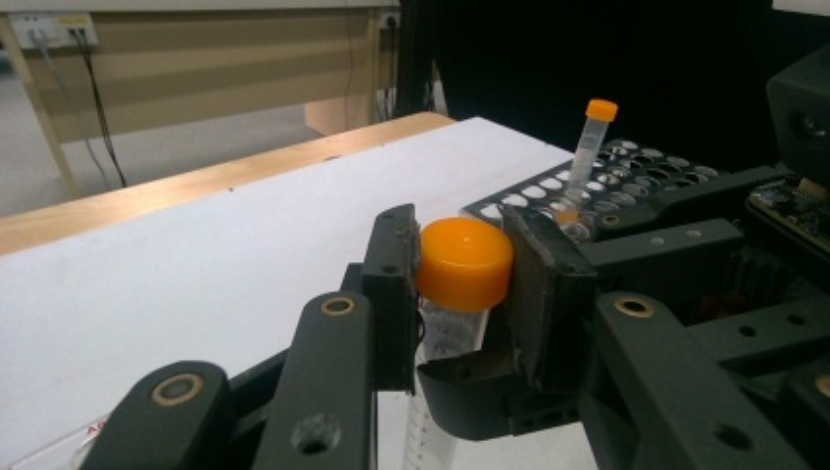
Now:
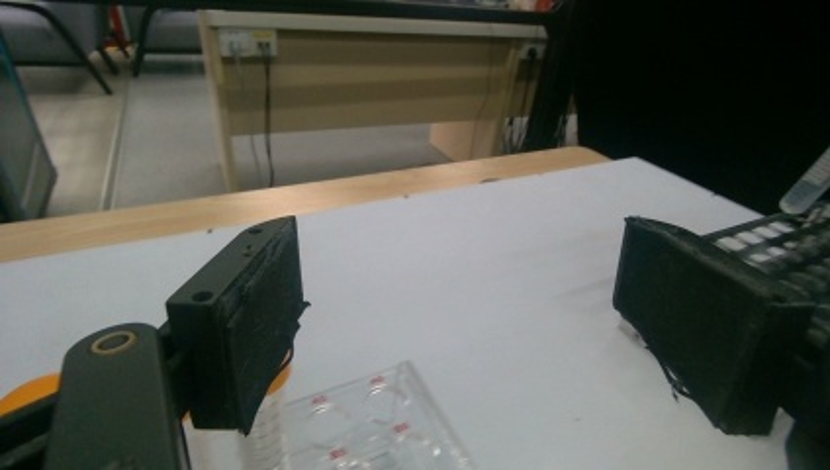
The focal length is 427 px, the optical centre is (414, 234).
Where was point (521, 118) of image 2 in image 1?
[392, 89]
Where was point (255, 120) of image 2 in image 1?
[86, 122]
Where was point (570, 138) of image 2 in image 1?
[439, 103]
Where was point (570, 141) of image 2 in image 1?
[438, 107]
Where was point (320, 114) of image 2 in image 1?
[168, 107]
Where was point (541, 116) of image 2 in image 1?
[407, 85]
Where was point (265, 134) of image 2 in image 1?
[103, 137]
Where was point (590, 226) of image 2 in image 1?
[428, 191]
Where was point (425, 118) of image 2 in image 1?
[291, 99]
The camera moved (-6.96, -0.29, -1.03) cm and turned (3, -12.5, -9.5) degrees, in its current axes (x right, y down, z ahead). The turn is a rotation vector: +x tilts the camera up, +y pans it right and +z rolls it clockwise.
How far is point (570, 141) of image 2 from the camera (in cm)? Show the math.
In image 1: (438, 107)
Lens distortion: small
With the camera's turn undone = (438, 107) rotated by (-3, 12.5, 9.5) degrees = (553, 140)
Disparity in x = 553 - 570 = -17 px
Pixels from centre = 553 - 414 = 139 px
Depth = (focal length * move right - pixels from centre * move ahead) / disparity = (427 * (-6.96) - 139 * (-1.03)) / (-17) = (-2971.92 - (-143.17)) / (-17) = -2828.75 / (-17) = 166.4 cm
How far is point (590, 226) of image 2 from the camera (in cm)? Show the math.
In image 1: (428, 191)
Lens distortion: small
With the camera's turn undone = (428, 191) rotated by (-3, 12.5, 9.5) degrees = (528, 223)
Disparity in x = 528 - 590 = -62 px
Pixels from centre = 528 - 414 = 114 px
Depth = (focal length * move right - pixels from centre * move ahead) / disparity = (427 * (-6.96) - 114 * (-1.03)) / (-62) = (-2971.92 - (-117.42)) / (-62) = -2854.5 / (-62) = 46.0 cm
